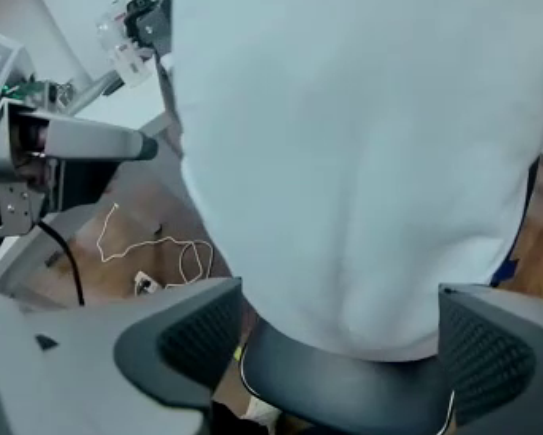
Say the depth of pixel column 145, row 19. -> 21 inches
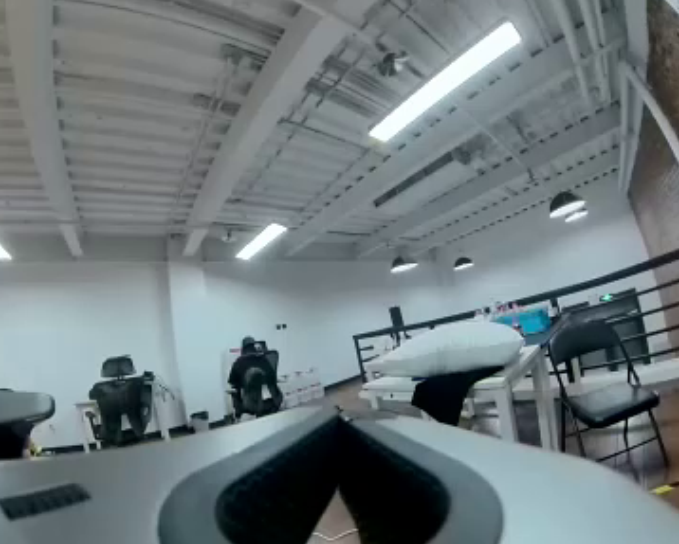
Say the depth of pixel column 321, row 300. -> 227 inches
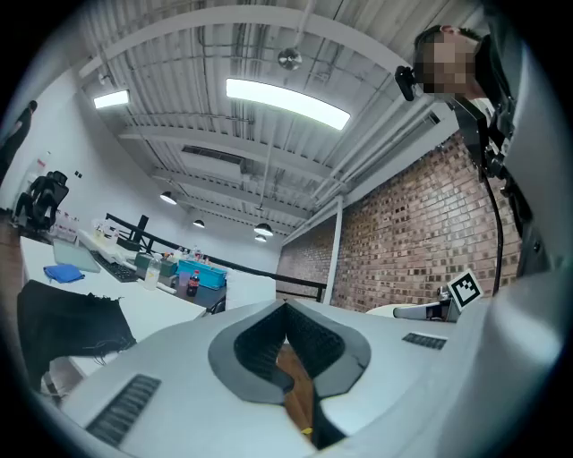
Say the depth of pixel column 349, row 226. -> 84 inches
